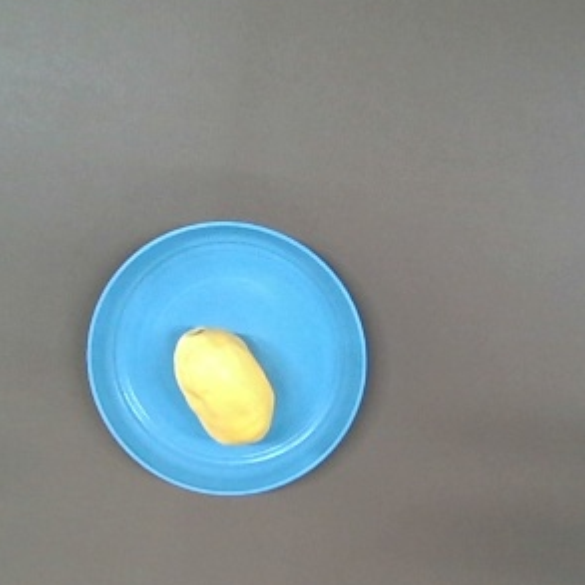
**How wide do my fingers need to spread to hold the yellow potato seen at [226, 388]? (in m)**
Best guess: 0.055 m.

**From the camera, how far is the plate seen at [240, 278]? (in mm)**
Around 555 mm.

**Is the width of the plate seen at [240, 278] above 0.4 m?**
nope

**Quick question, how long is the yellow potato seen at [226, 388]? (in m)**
0.089 m or so.

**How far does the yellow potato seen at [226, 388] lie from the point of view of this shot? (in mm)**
Somewhere near 522 mm.

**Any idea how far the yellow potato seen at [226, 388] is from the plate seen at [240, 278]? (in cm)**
Approximately 8.6 cm.

